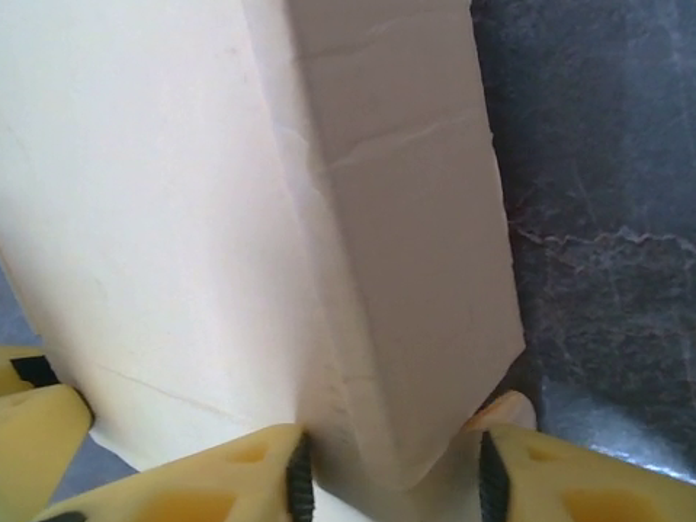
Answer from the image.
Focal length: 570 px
**Question:** From where this photo was taken, how far away is the spot at pixel (688, 259)? Roughly is fine. Reply in plain English.
**Answer:** The depth is 0.08 metres.

**Question:** Which is further into the scene, the box at (115, 154) or the spot at pixel (239, 77)? Reply in plain English.
**Answer:** The box at (115, 154), it's more distant.

**Question:** How much distance separates the camera from the spot at pixel (608, 22)? Roughly is fine. Reply in plain English.
**Answer:** Its depth is about 0.08 metres.

**Question:** So how far away from us is the spot at pixel (286, 391) in this picture? Roughly is fine. Reply in plain English.
**Answer:** Around 0.09 metres.

**Question:** How far does the spot at pixel (622, 165) lie from the point of view of this shot? Roughly is fine. Reply in plain English.
**Answer:** I'd say 0.09 metres.

**Question:** The spot at pixel (518, 484): less than 0.16 metres from camera?
**Answer:** Yep

